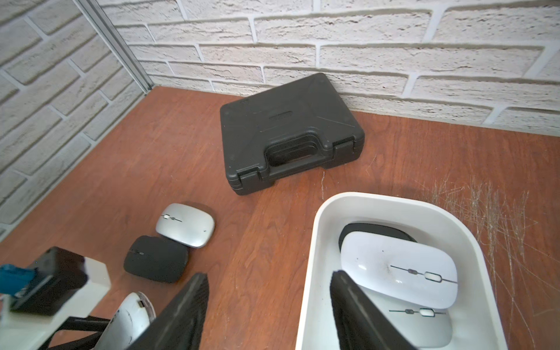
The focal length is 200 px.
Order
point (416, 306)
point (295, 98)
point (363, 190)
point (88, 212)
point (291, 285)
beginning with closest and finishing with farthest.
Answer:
point (416, 306) → point (291, 285) → point (363, 190) → point (295, 98) → point (88, 212)

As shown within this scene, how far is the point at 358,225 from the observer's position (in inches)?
10.83

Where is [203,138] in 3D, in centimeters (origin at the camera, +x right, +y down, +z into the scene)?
(-15.7, -7.2, 46.5)

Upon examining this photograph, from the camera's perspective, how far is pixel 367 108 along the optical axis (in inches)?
17.02

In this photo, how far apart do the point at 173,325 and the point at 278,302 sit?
0.785ft

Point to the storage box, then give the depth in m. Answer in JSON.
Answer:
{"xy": [390, 199], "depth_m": 0.244}

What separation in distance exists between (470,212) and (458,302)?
0.426 ft

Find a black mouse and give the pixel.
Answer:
(372, 228)

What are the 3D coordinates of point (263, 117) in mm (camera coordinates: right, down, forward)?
(-12, -93, 364)

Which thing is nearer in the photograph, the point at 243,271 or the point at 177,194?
the point at 243,271

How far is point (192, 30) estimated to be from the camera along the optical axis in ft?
1.593

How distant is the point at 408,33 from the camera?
315mm

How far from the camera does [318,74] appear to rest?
0.408 metres

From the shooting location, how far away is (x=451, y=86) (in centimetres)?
33.5

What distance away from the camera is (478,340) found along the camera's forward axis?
18.1cm

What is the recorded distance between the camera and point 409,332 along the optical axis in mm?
205

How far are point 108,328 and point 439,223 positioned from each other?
400 mm

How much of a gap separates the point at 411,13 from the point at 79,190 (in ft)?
2.392
